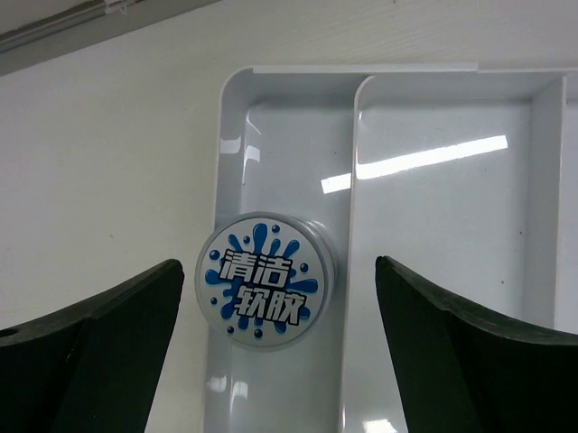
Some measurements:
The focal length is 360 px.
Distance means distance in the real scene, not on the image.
[INFO] line length pixel column 358, row 19 to pixel column 87, row 395: 246 mm.
[INFO] pixel column 87, row 395 z distance from camera: 80 mm.
[INFO] front-most of pixel column 91, row 280, pixel column 256, row 219: Pixel column 256, row 219.
[INFO] measured depth of pixel column 39, row 125: 273 mm.
[INFO] pixel column 237, row 46 distance from viewpoint: 246 mm.
[INFO] distance camera to pixel column 358, row 19: 232 mm.
[INFO] camera range to pixel column 265, row 304: 161 mm.
[INFO] pixel column 265, row 304 ↔ pixel column 256, row 219 distance: 39 mm.
